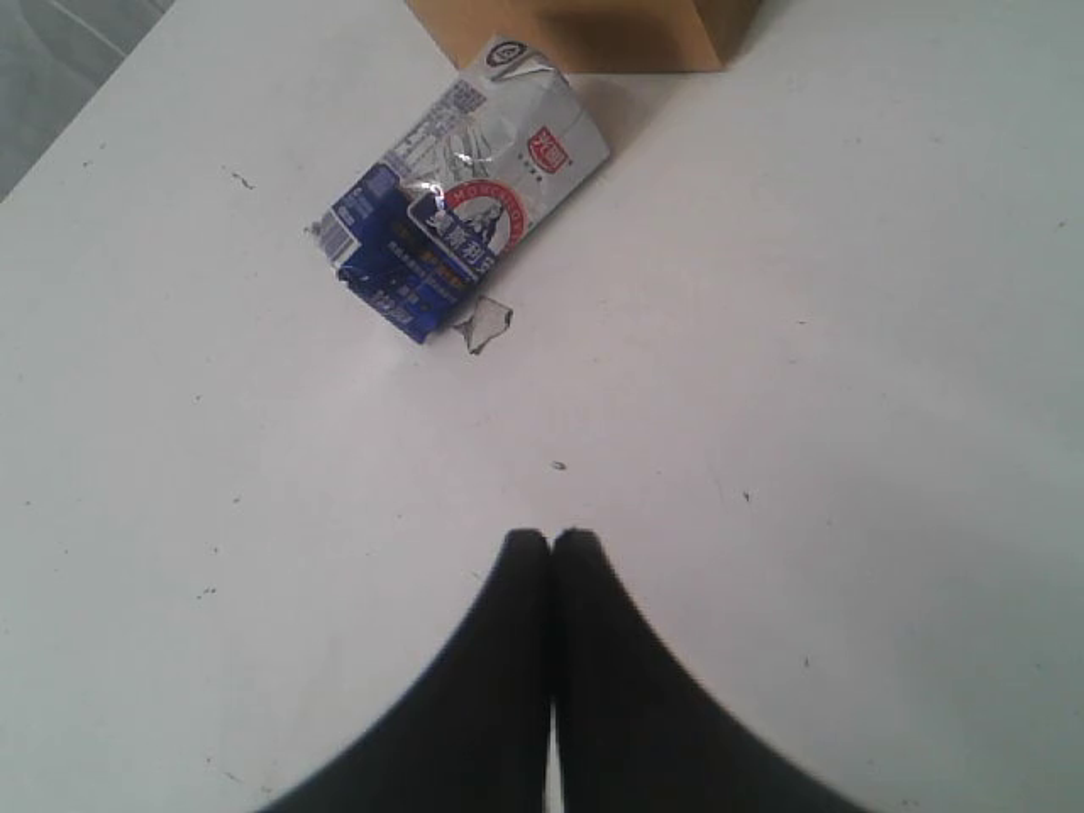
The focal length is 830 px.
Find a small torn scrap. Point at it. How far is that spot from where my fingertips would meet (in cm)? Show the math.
Where the fingertips would meet: at (550, 591), depth ~ 12.0 cm
Small torn scrap: at (492, 320), depth ~ 28.7 cm
Forward = object depth - fingertip depth = 28.7 - 12.0 = 16.7 cm
Right of the fingertips ~ -1.8 cm
Down from the fingertips ~ -4.8 cm
Distance = sqrt(forward**2 + right**2 + down**2) = sqrt(16.7**2 + (-1.8)**2 + (-4.8)**2) = 17.5 cm
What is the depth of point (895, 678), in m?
0.171
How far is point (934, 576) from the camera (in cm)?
17.6
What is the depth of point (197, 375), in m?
0.363
